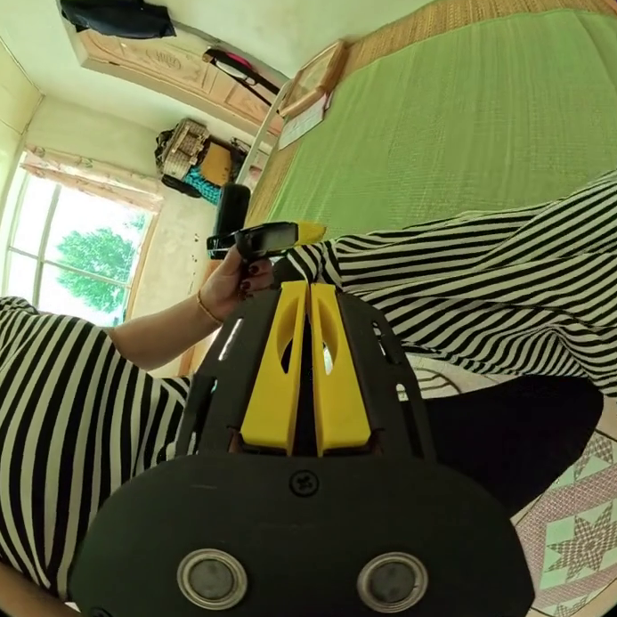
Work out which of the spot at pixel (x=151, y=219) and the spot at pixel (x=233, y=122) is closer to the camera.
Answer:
the spot at pixel (x=233, y=122)
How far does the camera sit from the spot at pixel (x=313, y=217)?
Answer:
about 0.76 metres
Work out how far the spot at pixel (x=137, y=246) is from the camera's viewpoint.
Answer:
about 3.24 metres
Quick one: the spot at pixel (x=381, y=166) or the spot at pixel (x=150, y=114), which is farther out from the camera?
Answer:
the spot at pixel (x=150, y=114)
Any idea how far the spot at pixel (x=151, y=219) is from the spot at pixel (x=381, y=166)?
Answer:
about 3.72 metres
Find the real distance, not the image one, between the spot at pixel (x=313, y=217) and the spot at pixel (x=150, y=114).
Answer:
about 3.09 metres
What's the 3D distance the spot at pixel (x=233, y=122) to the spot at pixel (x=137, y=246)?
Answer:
about 2.42 metres
